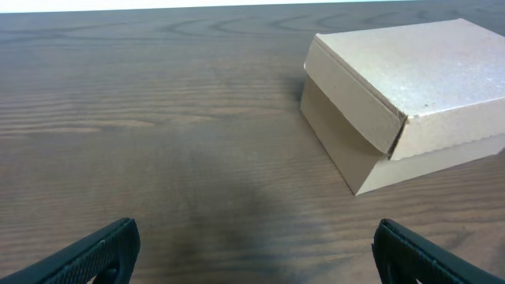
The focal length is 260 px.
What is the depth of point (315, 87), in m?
0.276
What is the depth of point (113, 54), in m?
0.401
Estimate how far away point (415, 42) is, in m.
0.248
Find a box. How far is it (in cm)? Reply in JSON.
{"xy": [402, 106], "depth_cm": 17.4}
